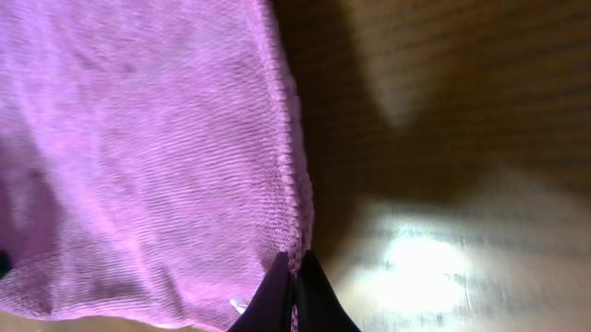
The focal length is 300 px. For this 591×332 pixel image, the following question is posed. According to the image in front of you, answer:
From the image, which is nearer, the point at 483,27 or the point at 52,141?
the point at 483,27

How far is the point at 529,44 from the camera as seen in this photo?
2.93 inches

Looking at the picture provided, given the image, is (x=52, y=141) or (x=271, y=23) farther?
(x=52, y=141)

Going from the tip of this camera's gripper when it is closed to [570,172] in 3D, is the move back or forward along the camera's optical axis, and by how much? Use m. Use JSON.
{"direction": "back", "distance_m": 0.017}

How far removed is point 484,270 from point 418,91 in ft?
0.20

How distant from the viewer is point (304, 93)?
0.351ft

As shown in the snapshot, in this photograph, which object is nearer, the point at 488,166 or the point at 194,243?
the point at 488,166

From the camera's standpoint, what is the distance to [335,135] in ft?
0.35

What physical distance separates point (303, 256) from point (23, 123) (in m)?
0.21

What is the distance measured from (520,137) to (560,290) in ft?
0.16

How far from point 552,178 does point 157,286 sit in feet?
0.58

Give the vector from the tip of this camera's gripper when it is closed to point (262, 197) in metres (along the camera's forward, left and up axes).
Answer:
(0.024, 0.012, 0.022)

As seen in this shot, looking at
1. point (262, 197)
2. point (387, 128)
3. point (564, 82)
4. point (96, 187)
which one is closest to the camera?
point (564, 82)

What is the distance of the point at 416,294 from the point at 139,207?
13.5cm

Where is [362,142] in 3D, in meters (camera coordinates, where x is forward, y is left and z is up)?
(0.103, -0.024, 0.008)

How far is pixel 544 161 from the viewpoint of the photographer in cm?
8.0

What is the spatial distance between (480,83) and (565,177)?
0.03 meters

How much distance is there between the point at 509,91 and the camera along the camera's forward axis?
7.9 cm

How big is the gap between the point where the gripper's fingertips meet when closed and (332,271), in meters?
0.04

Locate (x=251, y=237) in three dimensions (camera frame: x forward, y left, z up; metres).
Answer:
(0.125, 0.017, -0.030)

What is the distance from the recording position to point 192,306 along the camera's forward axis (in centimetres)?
15.5

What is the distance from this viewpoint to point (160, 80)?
129 millimetres

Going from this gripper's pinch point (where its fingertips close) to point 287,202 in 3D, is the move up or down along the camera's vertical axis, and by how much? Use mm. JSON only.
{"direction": "up", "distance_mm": 21}

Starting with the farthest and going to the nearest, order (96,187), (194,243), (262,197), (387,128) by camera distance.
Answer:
(96,187), (194,243), (262,197), (387,128)

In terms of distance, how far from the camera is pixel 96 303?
18.3 centimetres

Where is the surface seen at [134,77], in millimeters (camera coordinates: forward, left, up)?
(135, 72, 39)

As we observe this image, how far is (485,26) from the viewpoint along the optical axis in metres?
0.08
